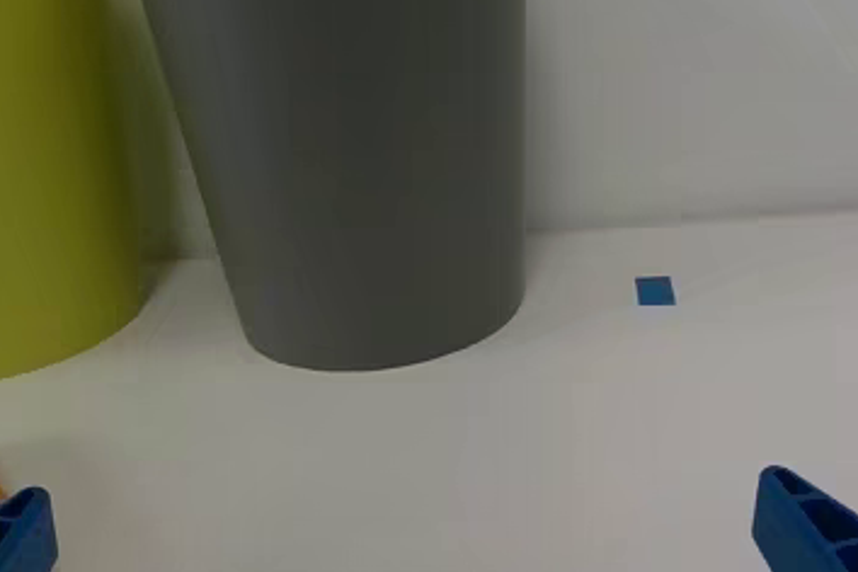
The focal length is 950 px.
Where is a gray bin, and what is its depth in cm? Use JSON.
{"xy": [350, 100], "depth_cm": 41.0}
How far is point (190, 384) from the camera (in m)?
0.472
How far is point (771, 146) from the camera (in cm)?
58.7
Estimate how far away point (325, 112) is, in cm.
41.2
